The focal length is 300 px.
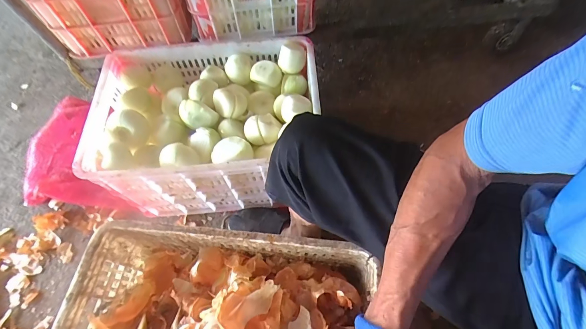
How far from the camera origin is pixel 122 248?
56.2 centimetres

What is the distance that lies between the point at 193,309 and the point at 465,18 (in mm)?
932

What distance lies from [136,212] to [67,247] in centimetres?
17.1

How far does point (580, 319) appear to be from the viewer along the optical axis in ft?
0.923

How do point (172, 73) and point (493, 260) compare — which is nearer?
point (493, 260)

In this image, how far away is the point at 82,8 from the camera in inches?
24.16

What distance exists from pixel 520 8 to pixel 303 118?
76.3 centimetres

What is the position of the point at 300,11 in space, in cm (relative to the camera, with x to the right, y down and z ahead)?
(1.7, -34.1, 66.8)

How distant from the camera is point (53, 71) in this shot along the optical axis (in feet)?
2.917

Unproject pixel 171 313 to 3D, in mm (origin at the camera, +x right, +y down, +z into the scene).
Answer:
(-227, 279, 561)

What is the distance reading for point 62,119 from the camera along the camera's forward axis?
29.31 inches

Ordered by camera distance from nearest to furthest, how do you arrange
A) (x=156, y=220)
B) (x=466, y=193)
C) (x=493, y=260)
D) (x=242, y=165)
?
(x=466, y=193)
(x=493, y=260)
(x=242, y=165)
(x=156, y=220)

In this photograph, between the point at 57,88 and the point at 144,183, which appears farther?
the point at 57,88

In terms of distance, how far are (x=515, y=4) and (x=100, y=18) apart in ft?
3.273

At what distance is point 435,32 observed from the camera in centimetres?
82.9

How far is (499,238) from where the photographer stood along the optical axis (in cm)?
35.6

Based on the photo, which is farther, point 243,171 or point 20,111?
point 20,111

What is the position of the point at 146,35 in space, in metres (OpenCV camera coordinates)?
(-0.336, -0.296, 0.689)

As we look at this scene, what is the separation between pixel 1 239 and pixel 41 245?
0.091 m

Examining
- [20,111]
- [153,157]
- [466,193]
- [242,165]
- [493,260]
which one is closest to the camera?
[466,193]

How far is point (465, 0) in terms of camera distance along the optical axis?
782 mm

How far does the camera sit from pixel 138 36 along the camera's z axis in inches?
26.97

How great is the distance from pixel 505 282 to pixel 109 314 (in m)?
0.591
